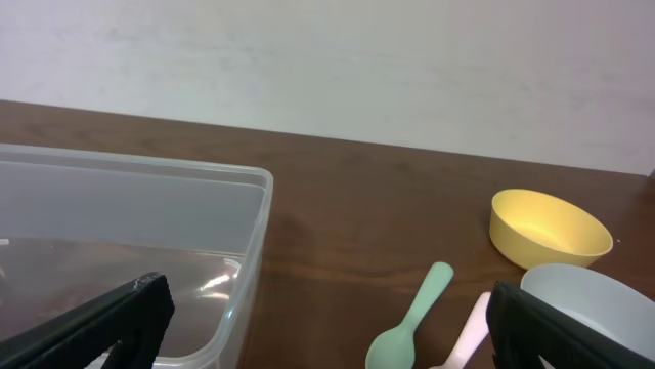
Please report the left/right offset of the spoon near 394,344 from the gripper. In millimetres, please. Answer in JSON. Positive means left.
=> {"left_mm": -55}
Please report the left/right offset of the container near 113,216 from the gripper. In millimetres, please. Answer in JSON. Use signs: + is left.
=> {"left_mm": 206}
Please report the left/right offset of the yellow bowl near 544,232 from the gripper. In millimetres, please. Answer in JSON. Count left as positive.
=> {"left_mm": -275}
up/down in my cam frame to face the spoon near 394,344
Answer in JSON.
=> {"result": "down"}
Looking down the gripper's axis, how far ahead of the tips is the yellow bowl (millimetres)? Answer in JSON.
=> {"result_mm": 281}
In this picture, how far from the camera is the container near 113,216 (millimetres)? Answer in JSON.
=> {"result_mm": 320}
